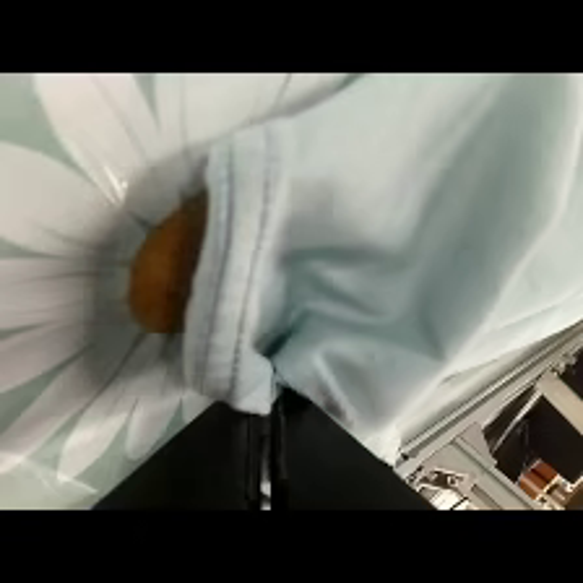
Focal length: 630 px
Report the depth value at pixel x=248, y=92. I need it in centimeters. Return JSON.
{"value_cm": 9.7}

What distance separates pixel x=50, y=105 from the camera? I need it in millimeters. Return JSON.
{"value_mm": 79}

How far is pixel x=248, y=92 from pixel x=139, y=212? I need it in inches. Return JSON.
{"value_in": 1.0}

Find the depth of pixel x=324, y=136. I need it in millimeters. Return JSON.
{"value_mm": 110}

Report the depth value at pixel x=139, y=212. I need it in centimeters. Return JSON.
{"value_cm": 9.9}

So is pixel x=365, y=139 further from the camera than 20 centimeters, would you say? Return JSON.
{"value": false}

